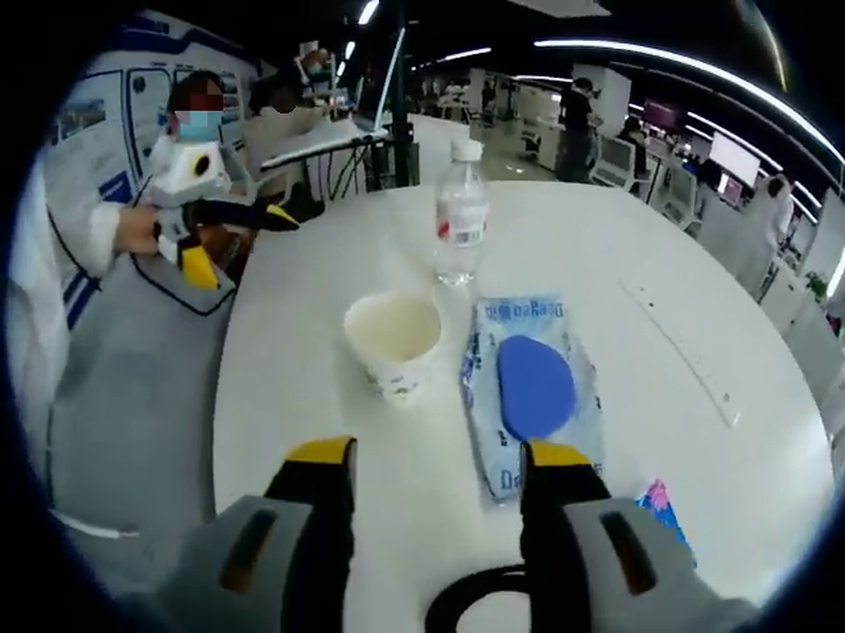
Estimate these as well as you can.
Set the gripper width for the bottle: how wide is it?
5.6 cm
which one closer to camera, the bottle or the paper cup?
the paper cup
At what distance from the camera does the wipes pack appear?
23.3 cm
